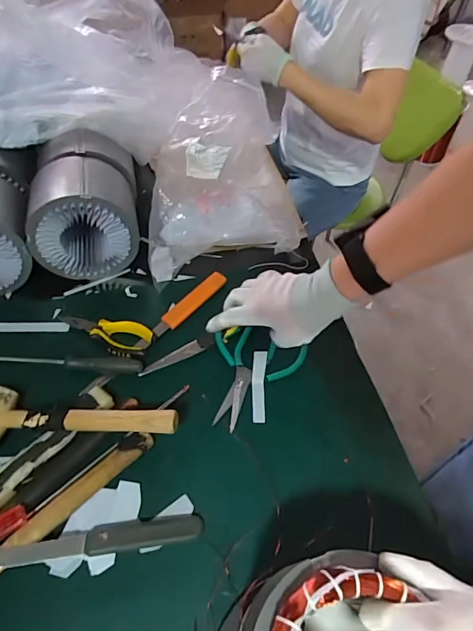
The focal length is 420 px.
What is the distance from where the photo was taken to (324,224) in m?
1.226

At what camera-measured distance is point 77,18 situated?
0.892 meters

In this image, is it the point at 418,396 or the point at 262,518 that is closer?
the point at 262,518

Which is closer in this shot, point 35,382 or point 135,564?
point 135,564

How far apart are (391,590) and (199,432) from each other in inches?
11.23

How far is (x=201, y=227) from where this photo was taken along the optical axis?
669 mm

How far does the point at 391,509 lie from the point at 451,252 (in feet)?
0.969

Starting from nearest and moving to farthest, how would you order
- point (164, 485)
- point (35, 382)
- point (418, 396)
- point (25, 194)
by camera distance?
point (164, 485) → point (35, 382) → point (25, 194) → point (418, 396)

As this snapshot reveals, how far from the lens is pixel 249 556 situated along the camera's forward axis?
0.448 metres

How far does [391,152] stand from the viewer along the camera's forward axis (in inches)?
51.68

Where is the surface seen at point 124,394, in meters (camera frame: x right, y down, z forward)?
(-0.148, 0.104, 0.548)

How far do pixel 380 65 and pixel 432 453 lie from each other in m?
1.086

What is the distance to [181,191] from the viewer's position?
657 mm

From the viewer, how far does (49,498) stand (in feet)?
1.516

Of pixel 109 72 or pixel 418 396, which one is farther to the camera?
pixel 418 396

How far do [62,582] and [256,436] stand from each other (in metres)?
0.259

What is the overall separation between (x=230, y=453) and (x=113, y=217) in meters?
0.371

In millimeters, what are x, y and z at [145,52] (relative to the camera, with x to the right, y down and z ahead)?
(-230, -663, 1050)

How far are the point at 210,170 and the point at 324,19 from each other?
0.694m

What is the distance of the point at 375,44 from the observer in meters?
0.910

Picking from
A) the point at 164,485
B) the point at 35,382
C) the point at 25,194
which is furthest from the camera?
the point at 25,194

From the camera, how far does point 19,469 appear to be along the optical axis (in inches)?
18.51

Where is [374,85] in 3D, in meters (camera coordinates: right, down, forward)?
(0.307, -0.514, 0.928)
